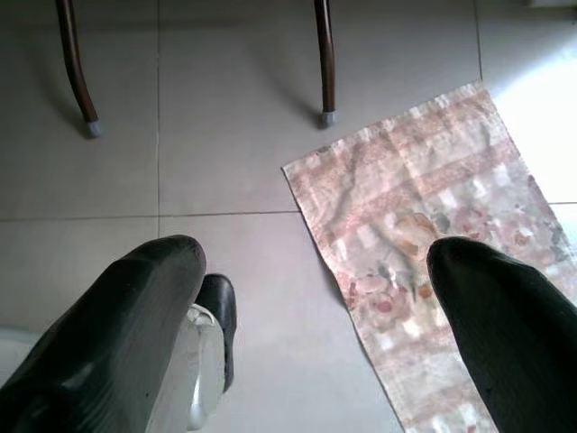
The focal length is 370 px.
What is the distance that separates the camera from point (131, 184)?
0.651 metres

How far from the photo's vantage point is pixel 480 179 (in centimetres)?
63.3

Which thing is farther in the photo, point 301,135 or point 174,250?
point 301,135

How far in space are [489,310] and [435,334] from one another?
1.990 ft

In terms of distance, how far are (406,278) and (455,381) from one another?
18.8 cm

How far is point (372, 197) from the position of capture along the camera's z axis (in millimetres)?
635

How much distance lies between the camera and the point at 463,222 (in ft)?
2.056

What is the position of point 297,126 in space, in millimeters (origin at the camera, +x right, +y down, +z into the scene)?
(16, -148, 649)

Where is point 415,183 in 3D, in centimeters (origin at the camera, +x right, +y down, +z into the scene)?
(22.3, -4.6, 63.5)

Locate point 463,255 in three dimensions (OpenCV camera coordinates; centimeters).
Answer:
(4.2, 1.1, 8.6)

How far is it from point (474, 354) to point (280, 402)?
1.985 ft

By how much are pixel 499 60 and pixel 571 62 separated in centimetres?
12.7

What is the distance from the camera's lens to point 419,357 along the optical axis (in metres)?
0.607

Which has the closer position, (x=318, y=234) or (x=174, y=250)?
(x=174, y=250)

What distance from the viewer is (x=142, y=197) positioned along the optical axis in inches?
25.53

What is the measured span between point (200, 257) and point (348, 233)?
0.543 m

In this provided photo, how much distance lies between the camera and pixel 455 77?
653mm

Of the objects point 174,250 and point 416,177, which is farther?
point 416,177

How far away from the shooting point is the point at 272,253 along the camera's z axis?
2.072 feet

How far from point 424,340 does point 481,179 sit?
29.6 cm

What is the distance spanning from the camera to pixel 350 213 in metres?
0.633
